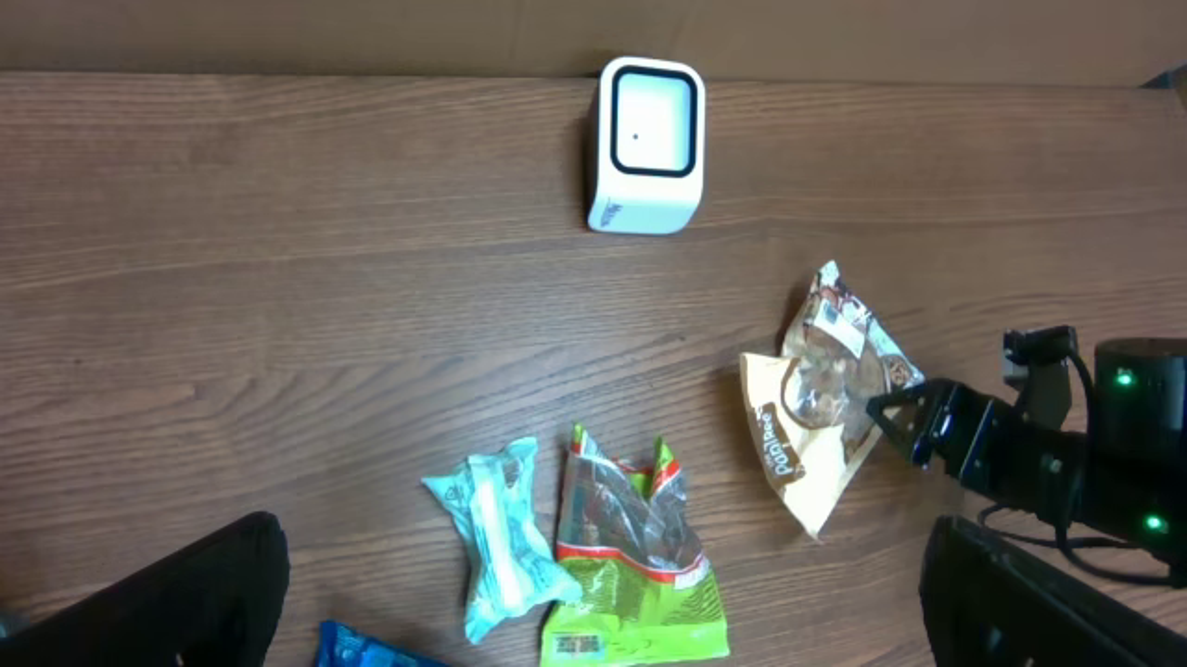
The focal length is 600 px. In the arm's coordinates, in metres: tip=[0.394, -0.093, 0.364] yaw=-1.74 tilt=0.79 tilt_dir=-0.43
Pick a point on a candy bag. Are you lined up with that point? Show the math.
Candy bag: at (522, 580)
Going straight down, the gripper lands at: (465, 523)
Offset right in the image ≈ 0.039 m
Offset up in the image ≈ -0.036 m
Image right, in the arm's axes = (cos(yaw), sin(yaw)) = (cos(-1.74), sin(-1.74)) = (-0.168, -0.986)
Image up, in the arm's axes = (-sin(yaw), cos(yaw)) = (0.986, -0.168)
Move = offset right * image right + offset up * image up = 0.039 * (-0.168, -0.986) + (-0.036) * (0.986, -0.168) = (-0.042, -0.032) m
Target = tip + move = (0.394, -0.093) + (-0.042, -0.032) = (0.352, -0.125) m
Length of the move = sqrt((-0.042)^2 + (-0.032)^2) = 0.053 m
Lined up (within 0.02 m)? 0.053 >= 0.02, so no
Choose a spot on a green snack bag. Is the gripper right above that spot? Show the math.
Green snack bag: at (644, 617)
Going straight down, the gripper lands at: (465, 523)
Offset right in the image ≈ 0.129 m
Offset up in the image ≈ -0.063 m
Image right, in the arm's axes = (cos(yaw), sin(yaw)) = (cos(-1.74), sin(-1.74)) = (-0.168, -0.986)
Image up, in the arm's axes = (-sin(yaw), cos(yaw)) = (0.986, -0.168)
Move = offset right * image right + offset up * image up = 0.129 * (-0.168, -0.986) + (-0.063) * (0.986, -0.168) = (-0.084, -0.117) m
Target = tip + move = (0.394, -0.093) + (-0.084, -0.117) = (0.310, -0.210) m
Length of the move = sqrt((-0.084)^2 + (-0.117)^2) = 0.144 m
Lined up (within 0.02 m)? 0.144 >= 0.02, so no
